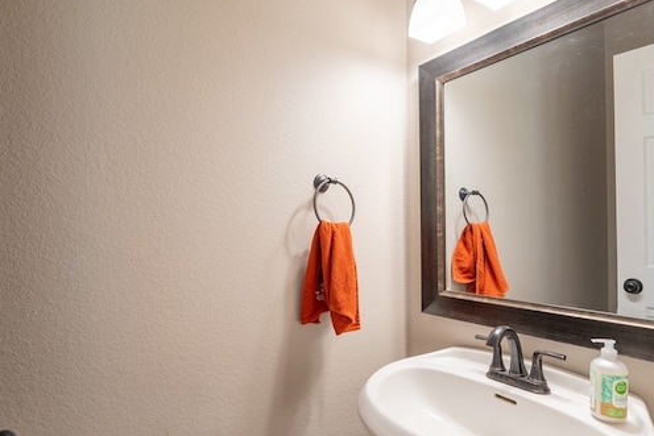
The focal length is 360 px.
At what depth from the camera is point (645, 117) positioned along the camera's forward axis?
0.87 m

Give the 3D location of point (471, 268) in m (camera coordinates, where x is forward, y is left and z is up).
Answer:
(1.20, -0.46, -0.16)

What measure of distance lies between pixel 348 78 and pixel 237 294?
2.66 ft

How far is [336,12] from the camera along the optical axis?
127 centimetres

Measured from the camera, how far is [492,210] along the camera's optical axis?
3.86 ft

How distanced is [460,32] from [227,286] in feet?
3.62

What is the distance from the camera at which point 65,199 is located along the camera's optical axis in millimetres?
834

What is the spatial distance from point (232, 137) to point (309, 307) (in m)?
0.55

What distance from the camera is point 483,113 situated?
3.97ft

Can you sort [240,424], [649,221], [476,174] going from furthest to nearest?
[476,174] → [240,424] → [649,221]

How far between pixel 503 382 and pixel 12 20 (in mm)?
1477

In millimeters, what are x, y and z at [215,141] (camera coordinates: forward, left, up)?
(1031, 320, 216)

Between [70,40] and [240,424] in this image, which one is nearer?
[70,40]

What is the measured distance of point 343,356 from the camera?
1231mm

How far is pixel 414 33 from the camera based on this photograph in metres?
1.25

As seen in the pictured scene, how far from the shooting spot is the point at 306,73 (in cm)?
119

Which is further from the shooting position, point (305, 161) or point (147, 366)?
point (305, 161)

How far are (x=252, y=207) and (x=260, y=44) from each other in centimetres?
50

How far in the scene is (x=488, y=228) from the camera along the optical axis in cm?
118

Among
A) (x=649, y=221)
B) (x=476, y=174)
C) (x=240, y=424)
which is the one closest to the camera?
(x=649, y=221)

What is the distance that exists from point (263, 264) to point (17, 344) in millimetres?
612

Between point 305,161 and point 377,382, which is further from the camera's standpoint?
point 305,161

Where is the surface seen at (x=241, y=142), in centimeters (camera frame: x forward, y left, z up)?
(107, 25, 22)
